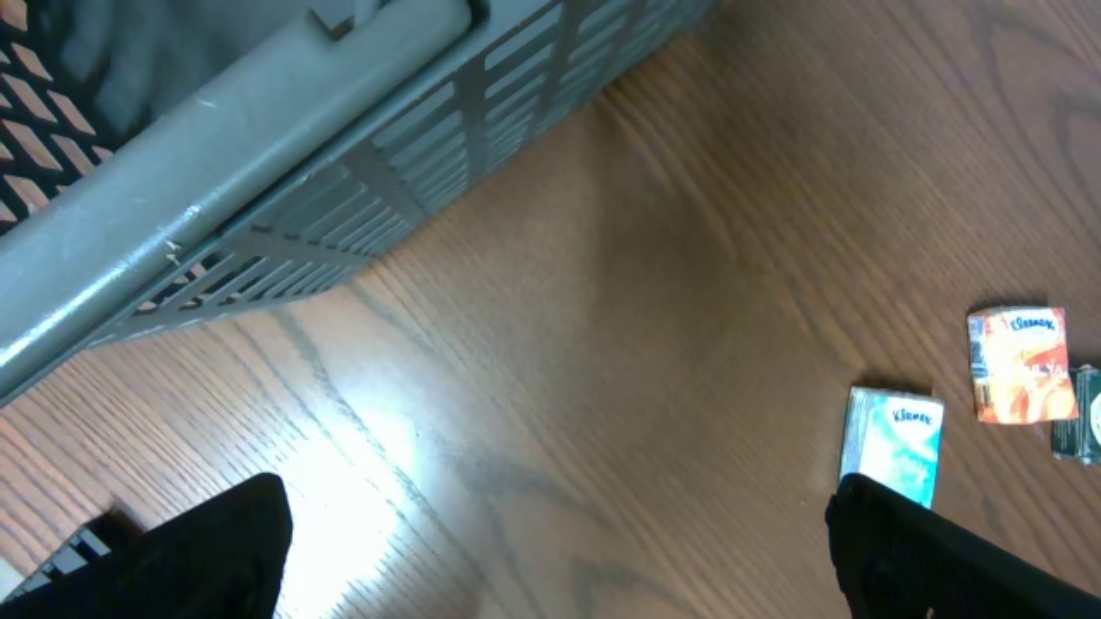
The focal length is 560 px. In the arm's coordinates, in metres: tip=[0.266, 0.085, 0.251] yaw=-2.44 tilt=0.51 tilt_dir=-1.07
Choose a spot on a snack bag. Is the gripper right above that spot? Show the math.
Snack bag: pixel (1019, 334)
Where the gripper would land: (506, 381)
Error right in the picture: about 0.326 m
Error up in the picture: about 0.032 m
Picture right, in the arm's axes = (cos(yaw), sin(yaw)) = (cos(-2.44), sin(-2.44)) = (-0.764, -0.645)
Picture up, in the arm's axes = (-sin(yaw), cos(yaw)) = (0.645, -0.764)
Move = error right * picture right + error up * picture up = 0.326 * (-0.764, -0.645) + 0.032 * (0.645, -0.764) = (-0.228, -0.235) m
Target = tip + move = (0.266, 0.085) + (-0.228, -0.235) = (0.038, -0.150) m
Length of the move = sqrt((-0.228)^2 + (-0.235)^2) = 0.327 m
Lined up (within 0.02 m)? 0.327 >= 0.02, so no
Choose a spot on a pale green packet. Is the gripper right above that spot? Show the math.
Pale green packet: pixel (891, 420)
Where the gripper would land: (506, 381)
Error right in the picture: about 0.237 m
Error up in the picture: about -0.021 m
Picture right, in the arm's axes = (cos(yaw), sin(yaw)) = (cos(-2.44), sin(-2.44)) = (-0.764, -0.645)
Picture up, in the arm's axes = (-sin(yaw), cos(yaw)) = (0.645, -0.764)
Move = error right * picture right + error up * picture up = 0.237 * (-0.764, -0.645) + (-0.021) * (0.645, -0.764) = (-0.195, -0.137) m
Target = tip + move = (0.266, 0.085) + (-0.195, -0.137) = (0.071, -0.052) m
Length of the move = sqrt((-0.195)^2 + (-0.137)^2) = 0.238 m
Lined up (within 0.02 m)? 0.238 >= 0.02, so no
